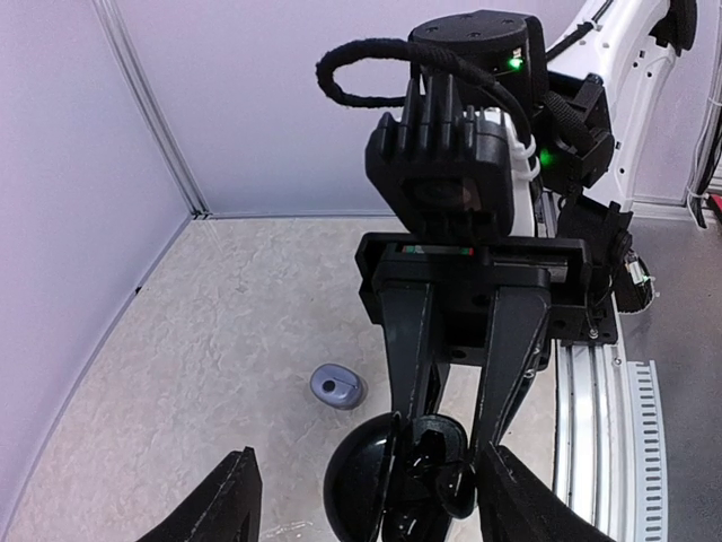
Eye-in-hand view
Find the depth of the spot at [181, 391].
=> In this image, the depth of the spot at [181, 391] is roughly 500 mm.
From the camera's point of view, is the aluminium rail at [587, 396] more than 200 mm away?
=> yes
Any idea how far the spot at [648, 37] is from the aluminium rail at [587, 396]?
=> The 3D distance between the spot at [648, 37] and the aluminium rail at [587, 396] comes to 387 mm.
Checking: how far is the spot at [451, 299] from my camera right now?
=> The range from the camera to the spot at [451, 299] is 153 mm.
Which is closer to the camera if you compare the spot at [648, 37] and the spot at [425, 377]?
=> In the depth comparison of the spot at [648, 37] and the spot at [425, 377], the closer one is the spot at [425, 377].
